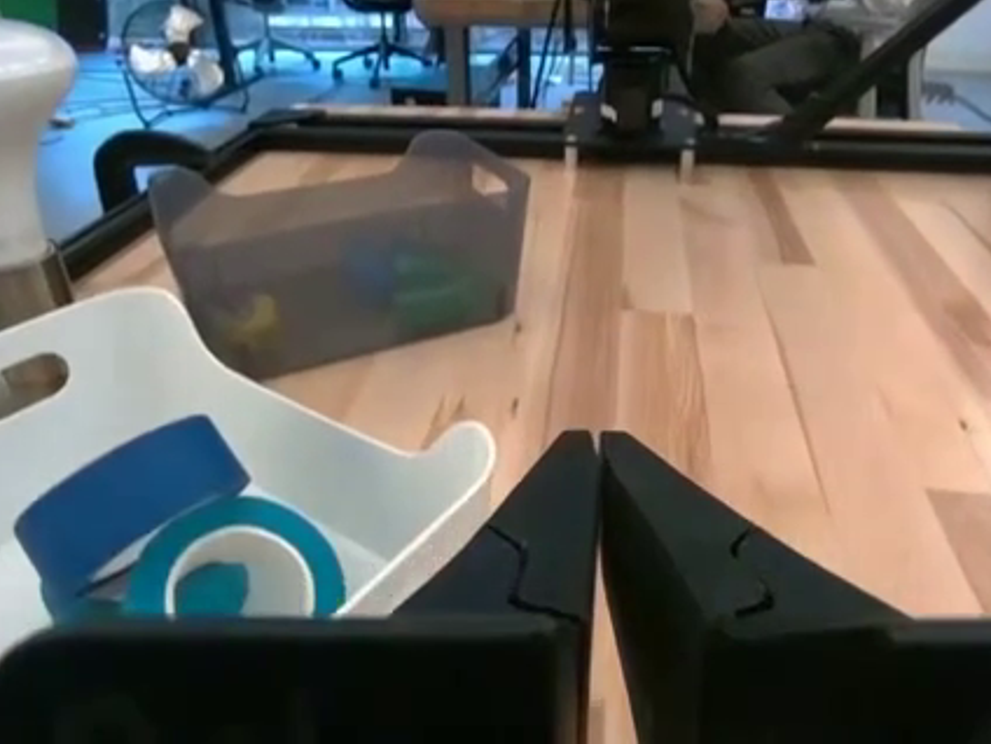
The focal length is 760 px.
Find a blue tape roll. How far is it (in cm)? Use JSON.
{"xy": [174, 471], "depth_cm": 22.7}
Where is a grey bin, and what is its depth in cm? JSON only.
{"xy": [328, 272], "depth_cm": 37.8}
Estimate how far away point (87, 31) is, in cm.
486.5
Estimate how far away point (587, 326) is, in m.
0.446
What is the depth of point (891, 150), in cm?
69.3
